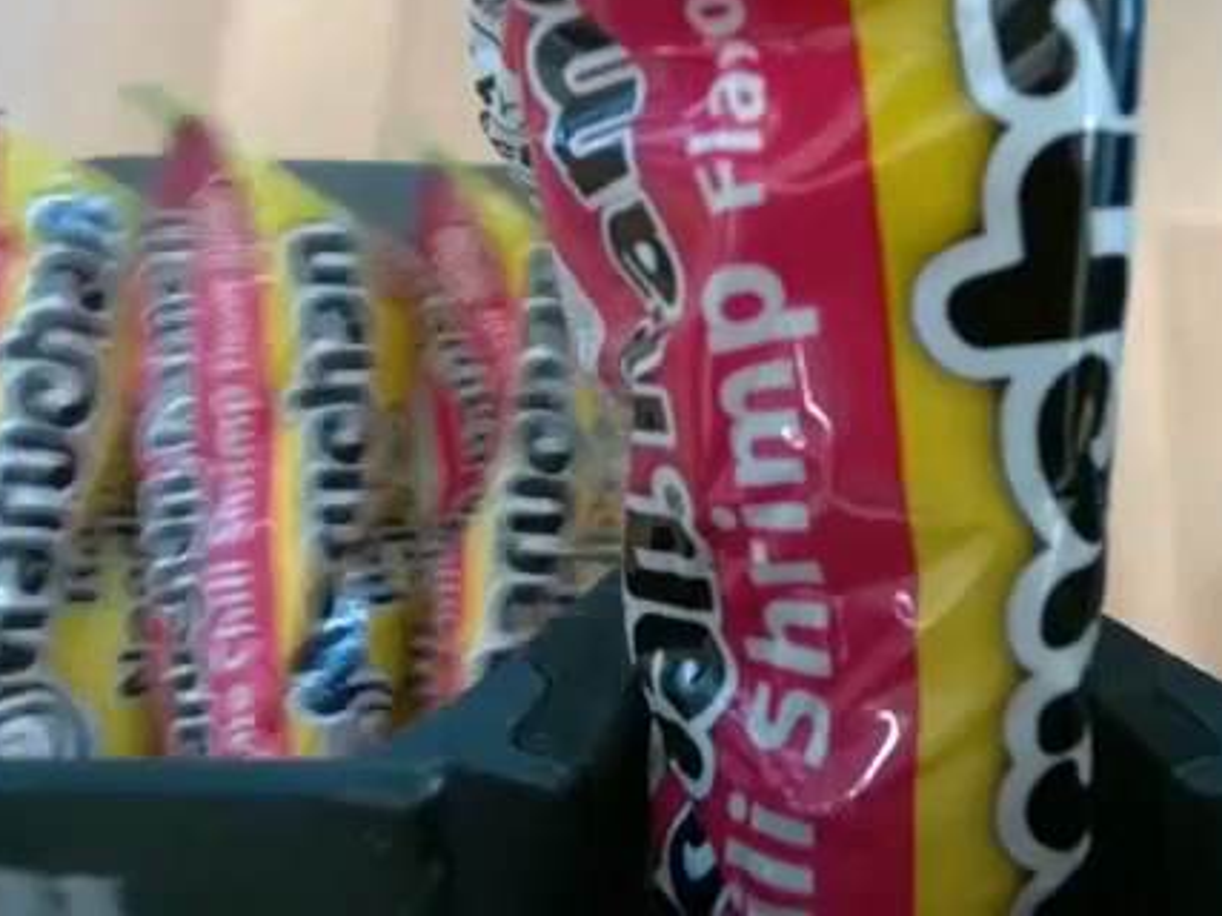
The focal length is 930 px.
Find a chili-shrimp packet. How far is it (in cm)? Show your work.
Position in the image: (276, 347)
Edges: (138, 436), (376, 436)
Size in pixels = 376 - 138 = 238 px
True size ~ 3.8 cm
Distance from the camera = focal length * true size / size in pixels = 930 * 3.8 / 238 = 14.8 cm
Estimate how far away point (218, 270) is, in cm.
14.6
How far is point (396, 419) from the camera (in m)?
0.149
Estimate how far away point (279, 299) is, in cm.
14.4
